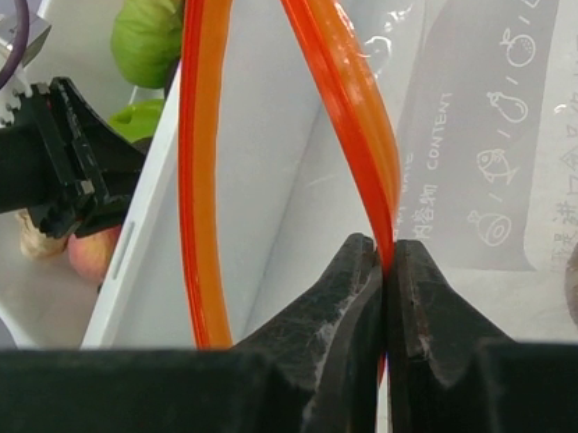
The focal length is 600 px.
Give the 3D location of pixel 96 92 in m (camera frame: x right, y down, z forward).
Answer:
(-0.200, -0.132, 0.673)

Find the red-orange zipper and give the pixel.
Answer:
(326, 31)

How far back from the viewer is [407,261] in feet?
0.409

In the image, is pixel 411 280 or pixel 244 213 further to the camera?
pixel 244 213

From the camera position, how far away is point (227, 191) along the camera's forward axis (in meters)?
0.451

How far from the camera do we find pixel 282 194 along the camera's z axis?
500mm

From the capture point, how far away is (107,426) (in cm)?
3.5

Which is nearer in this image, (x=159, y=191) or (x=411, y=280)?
(x=411, y=280)

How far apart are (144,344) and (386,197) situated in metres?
0.348

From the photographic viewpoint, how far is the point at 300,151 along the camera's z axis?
0.500m

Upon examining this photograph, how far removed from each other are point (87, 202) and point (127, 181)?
0.118 feet

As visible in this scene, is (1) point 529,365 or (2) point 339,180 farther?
(2) point 339,180

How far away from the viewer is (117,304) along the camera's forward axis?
0.401m

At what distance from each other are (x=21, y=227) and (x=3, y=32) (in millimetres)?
234

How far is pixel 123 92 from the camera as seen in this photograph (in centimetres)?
68.8

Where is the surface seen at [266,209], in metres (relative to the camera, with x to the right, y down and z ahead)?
(-0.016, -0.006, 0.492)

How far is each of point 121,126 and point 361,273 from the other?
569 millimetres

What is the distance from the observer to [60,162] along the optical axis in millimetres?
422
